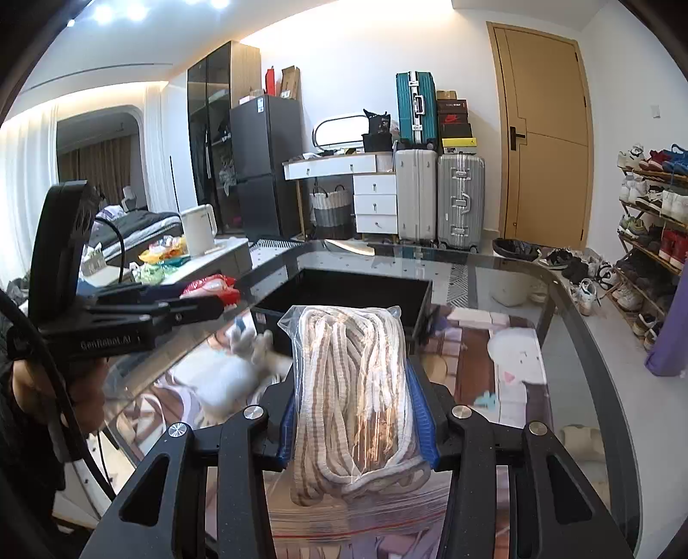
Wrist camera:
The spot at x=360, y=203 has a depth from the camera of 200.2 centimetres.
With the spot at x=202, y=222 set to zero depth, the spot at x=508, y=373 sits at -78.6 centimetres.
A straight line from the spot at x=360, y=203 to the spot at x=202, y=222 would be 128.0 centimetres long.
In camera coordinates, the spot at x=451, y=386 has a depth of 25.2 centimetres.
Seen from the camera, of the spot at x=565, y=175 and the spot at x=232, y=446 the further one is the spot at x=565, y=175.
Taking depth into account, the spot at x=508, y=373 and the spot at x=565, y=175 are 240.7 centimetres apart.
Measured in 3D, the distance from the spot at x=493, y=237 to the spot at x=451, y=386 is 221.5 centimetres.
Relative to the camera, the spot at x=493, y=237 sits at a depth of 206.7 centimetres.
